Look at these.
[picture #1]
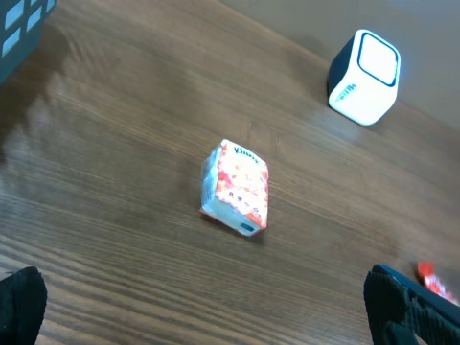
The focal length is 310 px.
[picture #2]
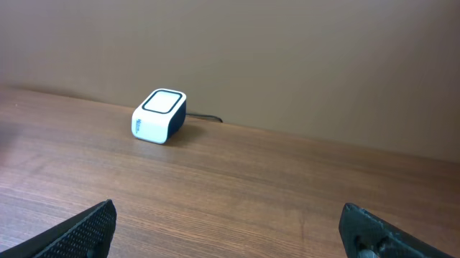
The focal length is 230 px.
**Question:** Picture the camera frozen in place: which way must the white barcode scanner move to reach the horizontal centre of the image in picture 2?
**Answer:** Right.

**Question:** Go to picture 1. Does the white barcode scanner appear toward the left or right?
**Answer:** Right.

